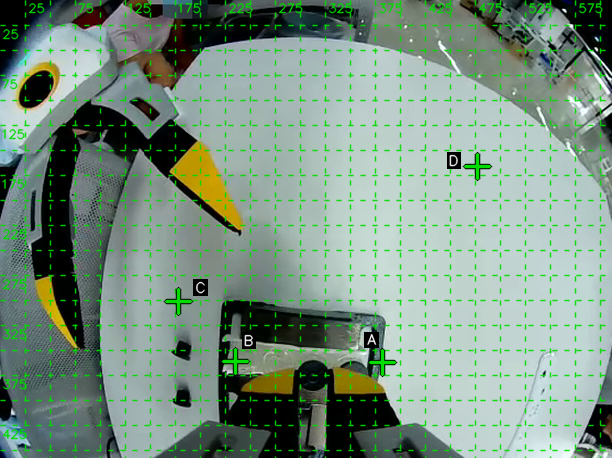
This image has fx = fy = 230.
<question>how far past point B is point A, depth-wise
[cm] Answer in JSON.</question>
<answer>{"estimate_cm": 3.9}</answer>
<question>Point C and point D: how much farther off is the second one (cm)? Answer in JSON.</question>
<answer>{"estimate_cm": 3.5}</answer>
